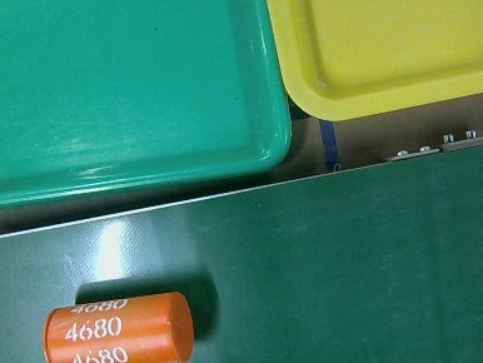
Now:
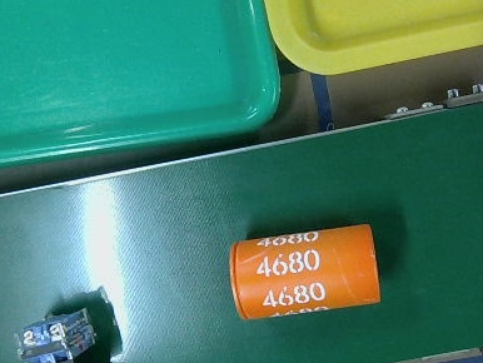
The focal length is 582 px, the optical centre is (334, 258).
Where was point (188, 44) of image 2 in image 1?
[207, 92]
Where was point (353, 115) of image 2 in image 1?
[358, 157]
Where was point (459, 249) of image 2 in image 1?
[456, 281]
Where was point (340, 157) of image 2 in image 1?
[346, 196]
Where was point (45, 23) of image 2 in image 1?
[78, 73]
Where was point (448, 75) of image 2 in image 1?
[446, 120]
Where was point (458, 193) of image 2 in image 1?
[454, 229]
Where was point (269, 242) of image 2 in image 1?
moved
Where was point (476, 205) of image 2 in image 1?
[470, 240]
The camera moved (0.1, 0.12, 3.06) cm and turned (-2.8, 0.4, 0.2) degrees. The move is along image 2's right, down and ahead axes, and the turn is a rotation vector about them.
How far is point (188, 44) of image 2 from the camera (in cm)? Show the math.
In image 1: (207, 92)
Lens distortion: small
Without the rotation = (207, 92) rotated by (2.8, -0.4, -0.2) degrees = (200, 61)
Shift in y = 61 - 44 = 17 px
Pixels from centre = 61 - 258 = -197 px
Depth = (focal length · move down - pixels from centre · move ahead) / shift = (582 · 0.12 - (-197) · 3.06) / 17 = (69.84 - (-602.82)) / 17 = 672.66 / 17 = 39.6 cm
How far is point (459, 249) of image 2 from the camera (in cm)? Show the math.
In image 1: (456, 281)
Lens distortion: small
Without the rotation = (456, 281) rotated by (2.8, -0.4, -0.2) degrees = (452, 252)
Shift in x = 452 - 459 = -7 px, too small to triangulate
Depth ≈ 35.4 cm
